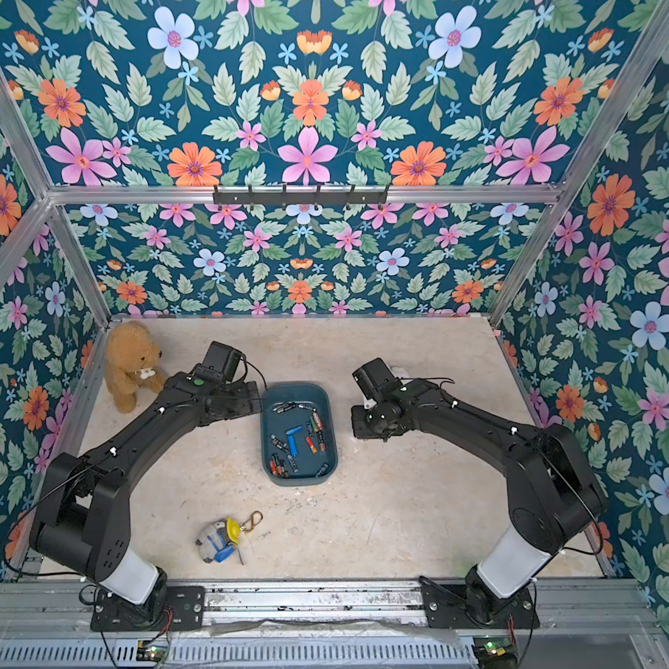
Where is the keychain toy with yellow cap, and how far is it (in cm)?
(218, 542), 78.7 cm
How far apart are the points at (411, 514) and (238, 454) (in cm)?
40.0
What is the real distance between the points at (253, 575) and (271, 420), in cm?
34.0
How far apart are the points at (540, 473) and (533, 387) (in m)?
0.74
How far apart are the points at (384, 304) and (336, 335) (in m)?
0.18
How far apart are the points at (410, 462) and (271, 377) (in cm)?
40.8
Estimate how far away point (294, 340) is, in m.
1.18
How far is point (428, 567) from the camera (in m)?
0.80
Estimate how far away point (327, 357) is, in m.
1.14
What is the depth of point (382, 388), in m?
0.73
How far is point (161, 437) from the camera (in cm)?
67.2
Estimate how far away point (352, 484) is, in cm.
90.7
